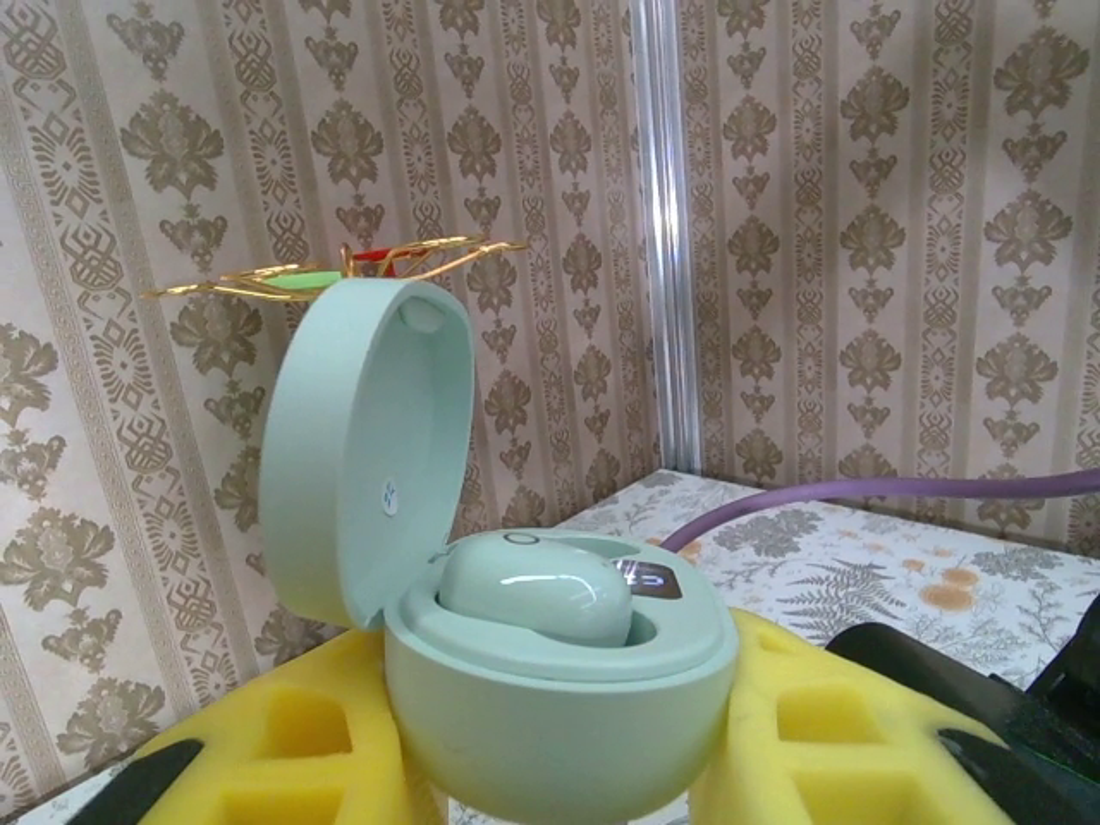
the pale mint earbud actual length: 20 millimeters
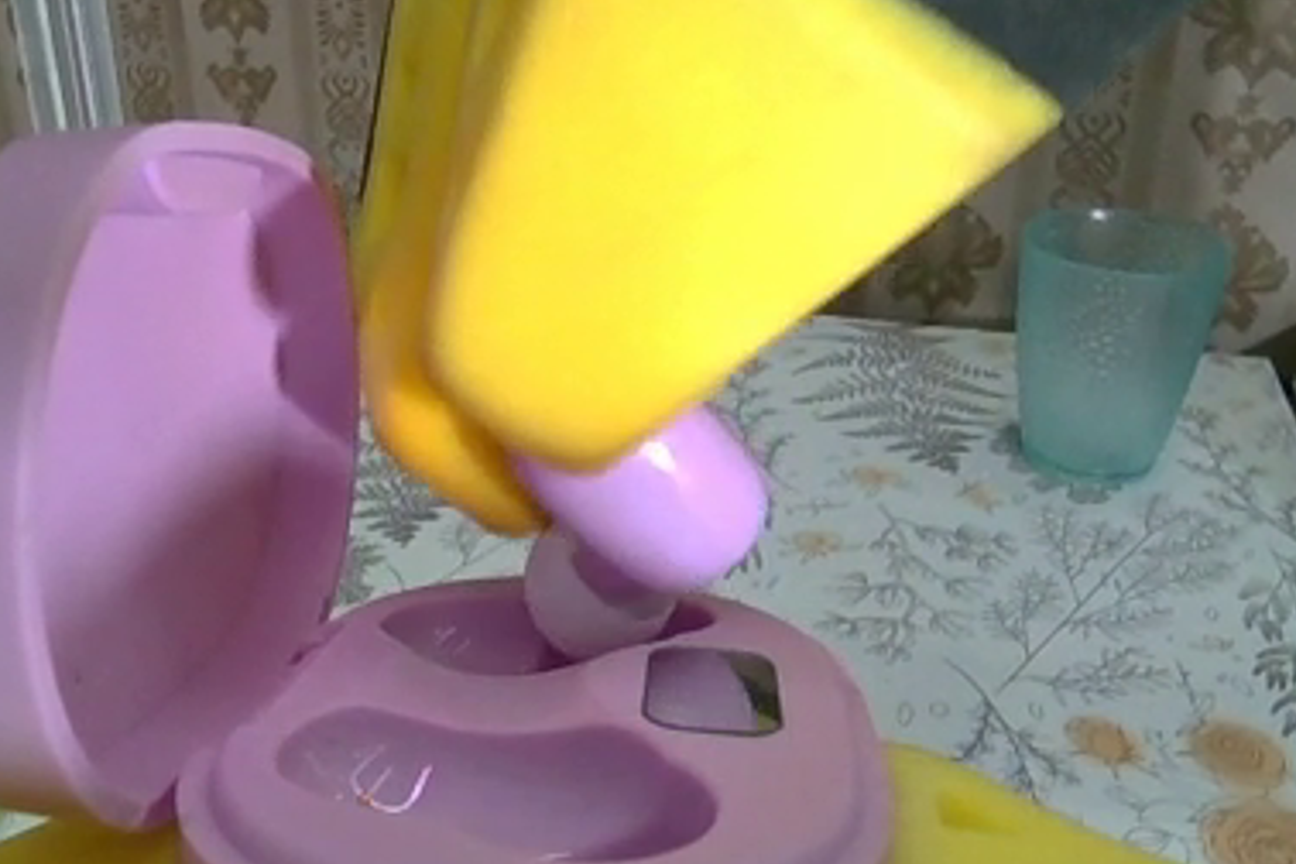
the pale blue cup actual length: 111 millimeters
